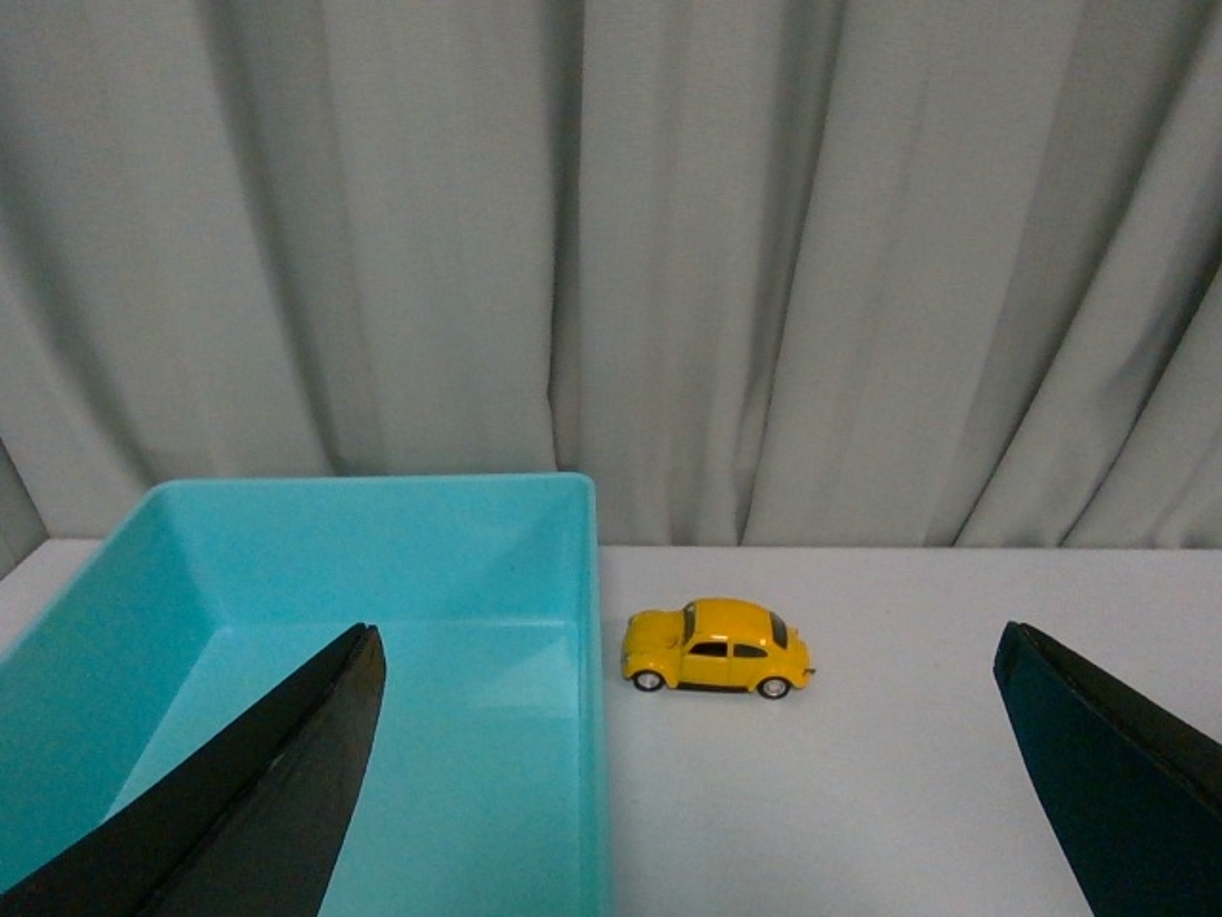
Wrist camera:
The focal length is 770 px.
If this photo were flipped left-to-right, on which side would the turquoise bin at (226, 581) appear, right or left? Right.
Suppose a toy car drives from the turquoise bin at (226, 581) straight to the photo's left side. Does it have to cross the middle of the photo? No.
